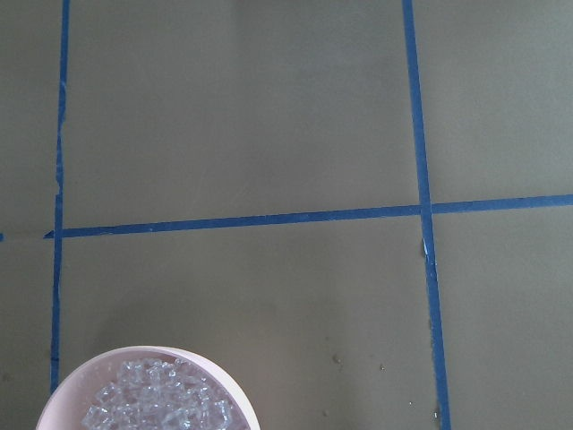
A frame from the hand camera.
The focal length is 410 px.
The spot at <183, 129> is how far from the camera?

about 46.2cm

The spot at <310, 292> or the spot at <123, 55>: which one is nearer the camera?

the spot at <310, 292>

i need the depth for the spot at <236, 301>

about 43.0cm

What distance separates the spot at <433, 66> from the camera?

about 42.6cm

